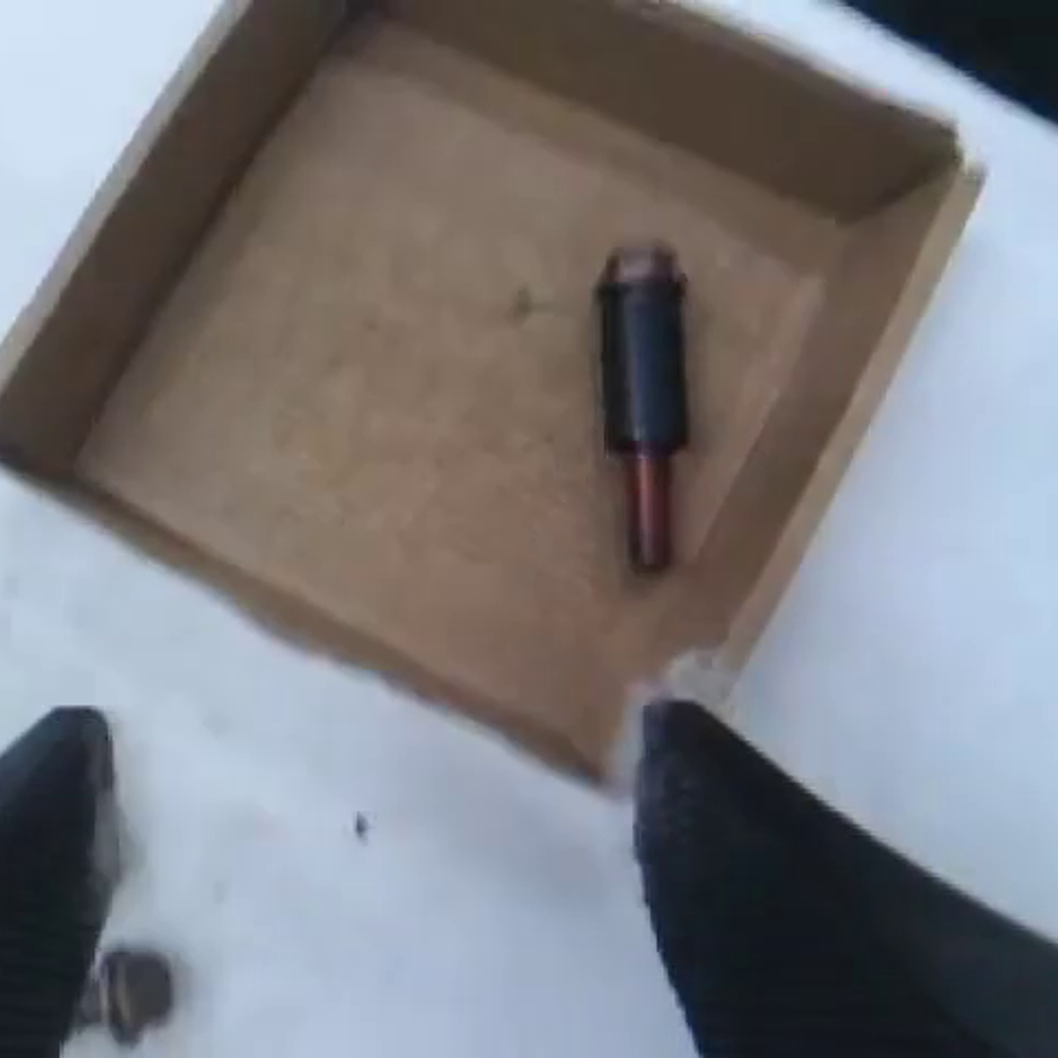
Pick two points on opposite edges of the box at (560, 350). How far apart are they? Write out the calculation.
Actual span ≈ 15.9 cm
Opposite edges: (137, 139), (835, 488)
Span in the image = √((835 - 137)² + (488 - 139)²) = 780 px
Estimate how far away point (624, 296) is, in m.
0.25
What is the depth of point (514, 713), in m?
0.24
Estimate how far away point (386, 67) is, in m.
0.27
